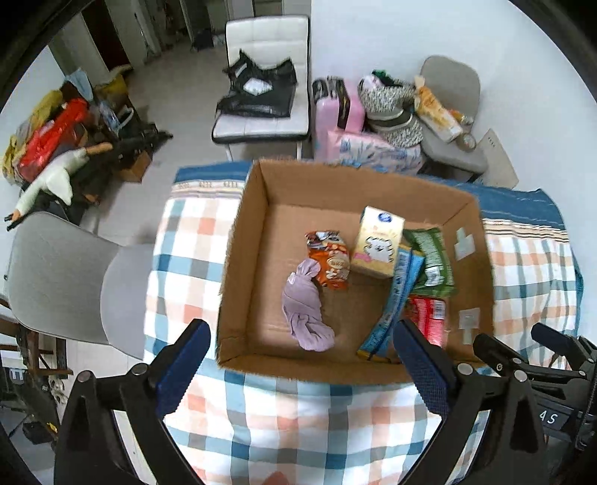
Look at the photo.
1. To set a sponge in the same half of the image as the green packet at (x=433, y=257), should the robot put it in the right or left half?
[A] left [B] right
B
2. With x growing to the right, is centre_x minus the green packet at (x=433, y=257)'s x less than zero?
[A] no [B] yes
B
